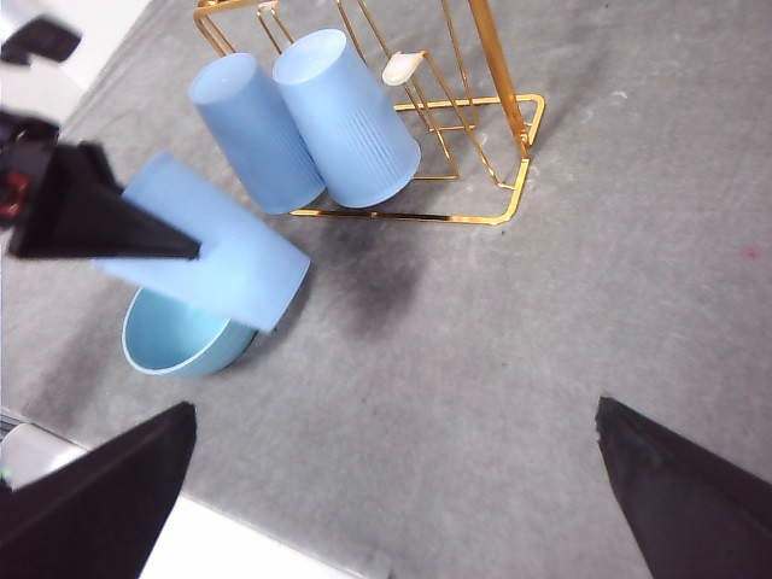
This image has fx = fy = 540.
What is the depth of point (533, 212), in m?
0.41
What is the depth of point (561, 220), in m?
0.39
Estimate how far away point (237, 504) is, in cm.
39.7
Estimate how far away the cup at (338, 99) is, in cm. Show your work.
Real span ≈ 12.4 cm
Edge pixels: (307, 36), (388, 197)
Span in the image = sqrt((388 - 307)^2 + (197 - 36)^2) = 180 px
Distance = focal length * real span / span in the image = 540 * 12.4 / 180 = 37.2 cm
